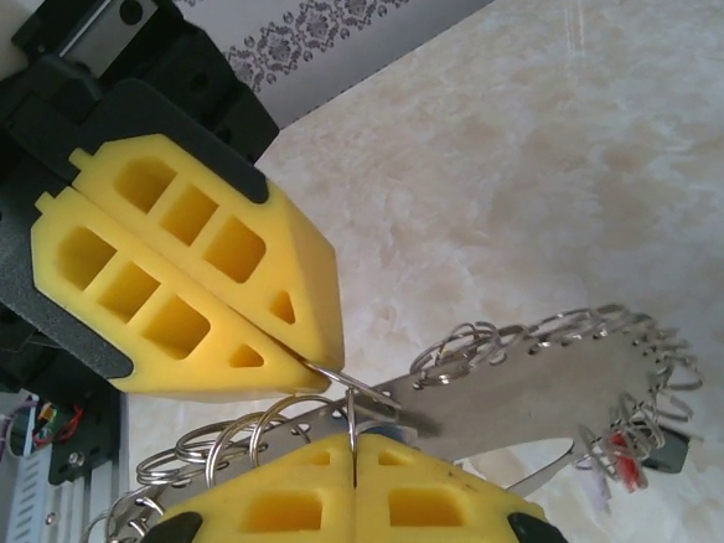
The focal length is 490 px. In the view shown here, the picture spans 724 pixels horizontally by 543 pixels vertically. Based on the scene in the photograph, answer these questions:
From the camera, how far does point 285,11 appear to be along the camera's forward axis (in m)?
0.630

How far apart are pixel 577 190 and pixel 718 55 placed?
7.48 inches

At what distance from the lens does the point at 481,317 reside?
0.373 metres

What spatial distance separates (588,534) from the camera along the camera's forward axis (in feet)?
0.873

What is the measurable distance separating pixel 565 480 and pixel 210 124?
0.274 metres

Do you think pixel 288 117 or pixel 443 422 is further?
pixel 288 117

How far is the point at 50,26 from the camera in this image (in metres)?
0.110

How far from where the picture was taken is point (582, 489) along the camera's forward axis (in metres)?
0.280

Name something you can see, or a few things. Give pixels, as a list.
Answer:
- red-capped key (627, 454)
- keyring (541, 388)

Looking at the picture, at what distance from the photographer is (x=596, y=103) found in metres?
0.462

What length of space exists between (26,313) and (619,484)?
0.300 metres

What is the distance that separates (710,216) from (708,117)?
10.8 centimetres

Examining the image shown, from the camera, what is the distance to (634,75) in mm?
465

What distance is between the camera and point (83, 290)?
0.305ft

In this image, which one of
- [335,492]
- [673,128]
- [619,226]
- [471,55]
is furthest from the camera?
[471,55]

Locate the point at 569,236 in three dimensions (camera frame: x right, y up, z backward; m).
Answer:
(0.164, 0.028, -0.386)

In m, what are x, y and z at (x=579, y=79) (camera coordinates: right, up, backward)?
(0.218, 0.192, -0.491)
